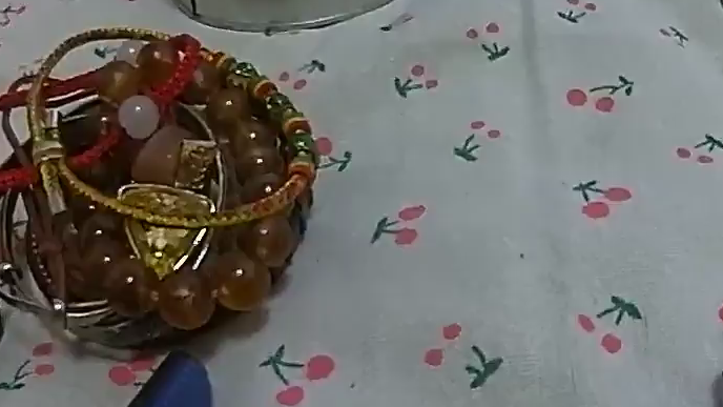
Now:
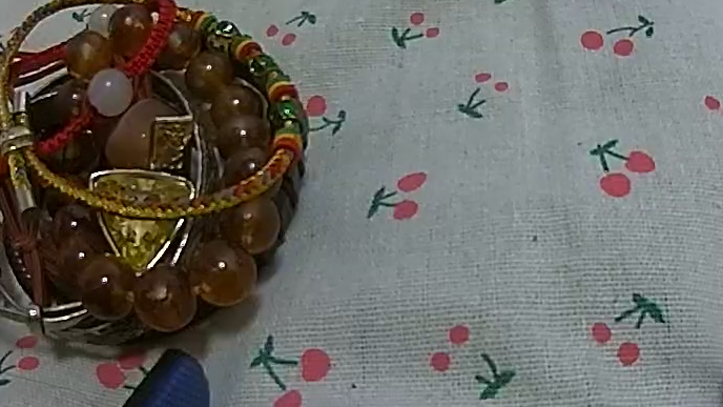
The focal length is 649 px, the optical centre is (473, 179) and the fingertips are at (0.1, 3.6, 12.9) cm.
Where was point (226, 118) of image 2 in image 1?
[244, 149]
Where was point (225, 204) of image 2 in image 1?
[245, 218]
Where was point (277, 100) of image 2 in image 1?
[292, 133]
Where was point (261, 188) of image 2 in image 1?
[277, 207]
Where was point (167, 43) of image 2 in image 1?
[191, 78]
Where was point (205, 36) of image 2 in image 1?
[225, 75]
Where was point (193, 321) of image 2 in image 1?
[210, 322]
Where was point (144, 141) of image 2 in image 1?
[170, 161]
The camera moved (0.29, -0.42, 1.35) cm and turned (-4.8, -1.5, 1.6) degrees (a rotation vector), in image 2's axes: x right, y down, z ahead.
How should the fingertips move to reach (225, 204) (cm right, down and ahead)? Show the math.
Match in image 1: (245, 218)
Lens distortion: small
Without the rotation = (245, 218) rotated by (4.8, 1.5, -1.6) degrees = (265, 170)
Shift in x = 265 − 225 = 40 px
Pixels from centre = 265 − 473 = -208 px
Depth = (focal length × move right − pixels from centre × move ahead) / shift = (649 × 0.29 − (-208) × 1.35) / 40 = (188.21 − (-280.8)) / 40 = 469.01 / 40 = 11.7 cm
Right of the camera ≈ -4.7 cm
Down from the camera ≈ 0.5 cm
From the fingertips = (right, down, depth) − fingertips = (-4.7, 0.5, 11.7) − (0.1, 3.6, 12.9) = (-4.8, -3.1, -1.2) cm
Between the fingers? no
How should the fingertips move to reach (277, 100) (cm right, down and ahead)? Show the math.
Match in image 1: (292, 133)
Lens distortion: small
Without the rotation = (292, 133) rotated by (4.8, 1.5, -1.6) degrees = (307, 83)
Shift in x = 307 − 277 = 30 px
Pixels from centre = 307 − 473 = -166 px
Depth = (focal length × move right − pixels from centre × move ahead) / shift = (649 × 0.29 − (-166) × 1.35) / 30 = (188.21 − (-224.1)) / 30 = 412.31 / 30 = 13.7 cm
Right of the camera ≈ -4.3 cm
Down from the camera ≈ -1.7 cm
From the fingertips = (right, down, depth) − fingertips = (-4.3, -1.7, 13.7) − (0.1, 3.6, 12.9) = (-4.4, -5.3, 0.8) cm
Between the fingers? no
